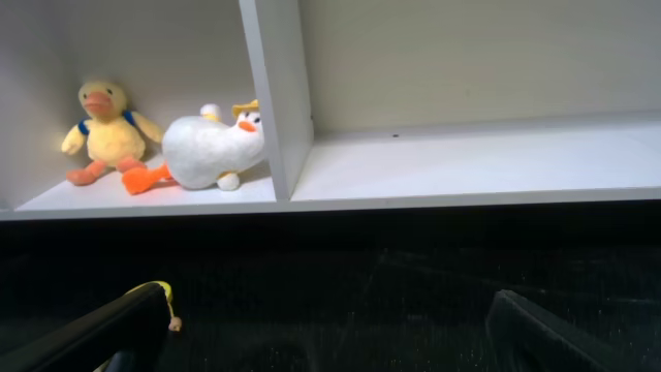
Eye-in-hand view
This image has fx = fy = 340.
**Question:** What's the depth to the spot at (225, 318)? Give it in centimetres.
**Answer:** Approximately 32.1 centimetres.

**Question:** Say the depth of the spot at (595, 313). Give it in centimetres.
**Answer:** Approximately 28.2 centimetres.

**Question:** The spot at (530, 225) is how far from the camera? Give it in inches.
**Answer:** Approximately 15.2 inches.

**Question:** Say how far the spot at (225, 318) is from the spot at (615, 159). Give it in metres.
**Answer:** Approximately 0.407 metres.

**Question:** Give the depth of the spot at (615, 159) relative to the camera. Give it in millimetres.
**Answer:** Approximately 327 millimetres.

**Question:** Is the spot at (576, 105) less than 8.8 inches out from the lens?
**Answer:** No.

